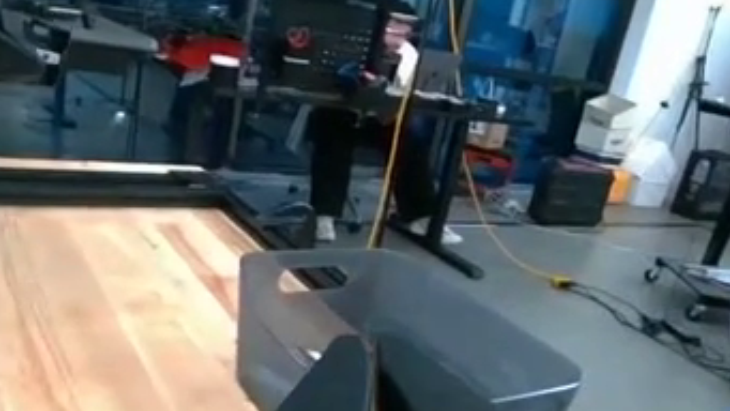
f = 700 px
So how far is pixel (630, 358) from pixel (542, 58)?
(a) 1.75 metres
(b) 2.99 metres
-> (b) 2.99 metres
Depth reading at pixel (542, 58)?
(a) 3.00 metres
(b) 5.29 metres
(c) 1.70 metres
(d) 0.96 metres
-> (b) 5.29 metres
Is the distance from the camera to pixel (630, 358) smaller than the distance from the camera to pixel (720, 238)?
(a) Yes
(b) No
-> (a) Yes
